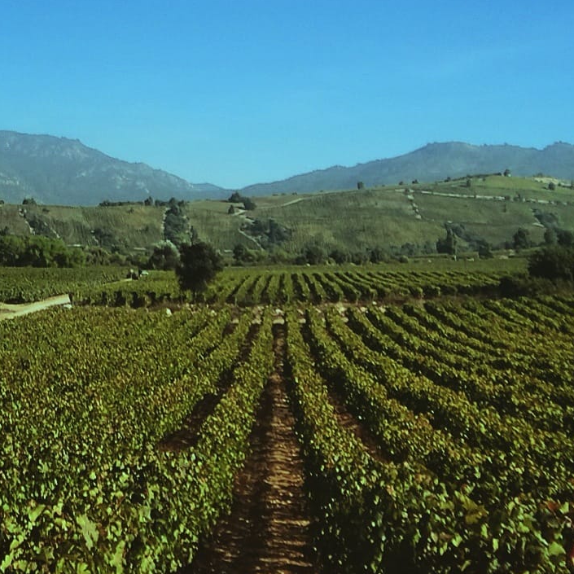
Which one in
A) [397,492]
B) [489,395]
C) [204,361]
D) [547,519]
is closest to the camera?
[547,519]

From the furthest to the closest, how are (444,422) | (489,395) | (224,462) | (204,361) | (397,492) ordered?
(204,361) → (489,395) → (444,422) → (224,462) → (397,492)

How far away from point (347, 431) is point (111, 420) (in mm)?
7971

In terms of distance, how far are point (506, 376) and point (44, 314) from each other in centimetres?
4327

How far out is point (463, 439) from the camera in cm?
1928

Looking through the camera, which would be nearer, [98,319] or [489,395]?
[489,395]

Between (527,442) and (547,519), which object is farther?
(527,442)

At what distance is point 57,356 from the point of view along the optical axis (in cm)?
3450

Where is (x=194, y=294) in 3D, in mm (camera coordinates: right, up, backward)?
(-12153, -997, -78892)

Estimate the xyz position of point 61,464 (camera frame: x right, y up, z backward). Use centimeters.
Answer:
(-518, -408, -1365)

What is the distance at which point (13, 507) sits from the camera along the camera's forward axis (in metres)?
10.1

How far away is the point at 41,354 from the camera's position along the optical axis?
34942mm

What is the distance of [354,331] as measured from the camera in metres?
53.1

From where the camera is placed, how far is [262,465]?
19.4 meters

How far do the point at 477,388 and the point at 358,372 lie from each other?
5.92 metres

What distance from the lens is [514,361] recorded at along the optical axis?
113 feet

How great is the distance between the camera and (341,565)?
1058 cm

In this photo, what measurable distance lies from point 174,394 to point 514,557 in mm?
18716

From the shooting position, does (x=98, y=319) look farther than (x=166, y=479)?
Yes

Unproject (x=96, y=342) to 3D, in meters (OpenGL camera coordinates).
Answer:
(-12.73, -3.71, -39.72)

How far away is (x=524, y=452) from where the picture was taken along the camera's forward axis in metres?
16.5

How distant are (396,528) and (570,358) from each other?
29.8 metres

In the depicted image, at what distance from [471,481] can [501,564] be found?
6835 millimetres
